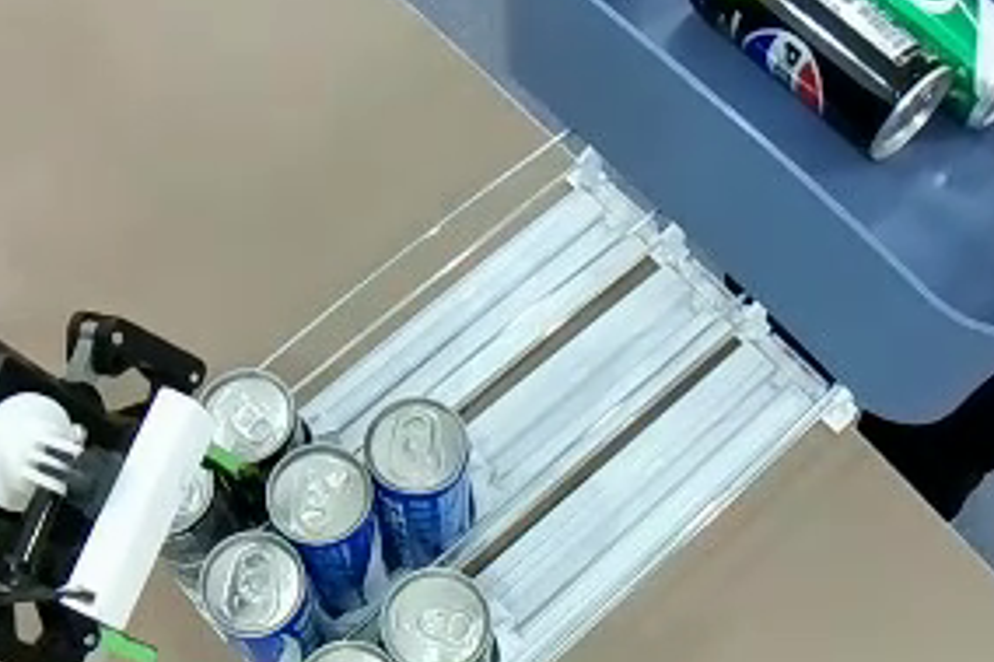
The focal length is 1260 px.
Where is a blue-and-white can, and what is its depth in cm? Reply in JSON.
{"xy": [414, 450], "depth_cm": 61.0}
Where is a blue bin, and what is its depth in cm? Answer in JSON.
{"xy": [694, 134], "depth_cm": 49.5}
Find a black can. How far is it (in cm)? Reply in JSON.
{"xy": [817, 36], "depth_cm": 52.6}
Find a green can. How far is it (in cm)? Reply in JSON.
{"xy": [957, 22], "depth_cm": 51.9}
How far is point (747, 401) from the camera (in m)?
0.772
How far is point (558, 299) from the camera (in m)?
0.792
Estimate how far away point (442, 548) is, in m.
0.687
